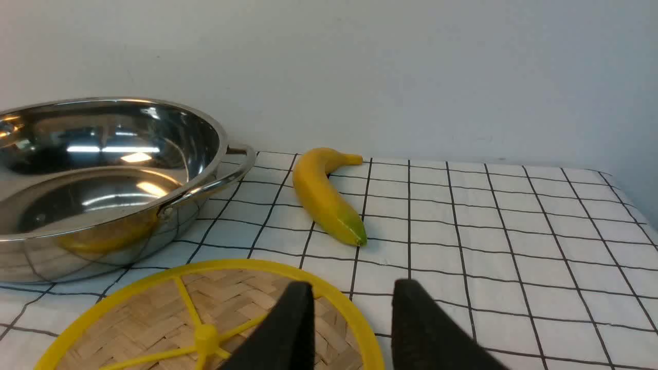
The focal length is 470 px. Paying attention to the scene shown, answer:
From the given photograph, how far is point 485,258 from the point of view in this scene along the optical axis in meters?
0.427

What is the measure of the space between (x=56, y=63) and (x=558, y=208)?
1.994ft

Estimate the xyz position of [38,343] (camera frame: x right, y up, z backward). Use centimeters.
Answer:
(-21.2, -10.6, -33.0)

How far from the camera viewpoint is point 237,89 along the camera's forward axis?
56.8 centimetres

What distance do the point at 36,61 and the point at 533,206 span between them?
0.606m

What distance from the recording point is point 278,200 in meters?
0.503

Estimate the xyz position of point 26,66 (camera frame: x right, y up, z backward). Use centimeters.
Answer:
(-38.2, 15.5, -57.1)

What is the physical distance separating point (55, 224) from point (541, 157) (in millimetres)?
550

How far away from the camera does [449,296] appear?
38.3 centimetres

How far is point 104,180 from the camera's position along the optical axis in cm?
51.7

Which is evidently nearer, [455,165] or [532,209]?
[532,209]

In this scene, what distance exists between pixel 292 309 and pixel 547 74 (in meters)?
0.517

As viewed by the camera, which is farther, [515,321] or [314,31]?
[314,31]

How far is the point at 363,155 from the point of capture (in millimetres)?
600

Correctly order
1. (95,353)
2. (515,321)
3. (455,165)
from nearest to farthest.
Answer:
(95,353)
(515,321)
(455,165)

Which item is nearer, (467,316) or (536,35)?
(467,316)

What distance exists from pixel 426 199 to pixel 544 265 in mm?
141

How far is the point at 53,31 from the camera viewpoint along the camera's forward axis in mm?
546

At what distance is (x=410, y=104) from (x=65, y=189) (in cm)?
39.7

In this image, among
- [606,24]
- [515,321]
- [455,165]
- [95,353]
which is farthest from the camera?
[455,165]

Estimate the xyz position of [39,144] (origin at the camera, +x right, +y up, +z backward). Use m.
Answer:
(-0.327, 0.053, -0.511)

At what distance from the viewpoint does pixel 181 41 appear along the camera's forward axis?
543 millimetres

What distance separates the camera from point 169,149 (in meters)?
0.522
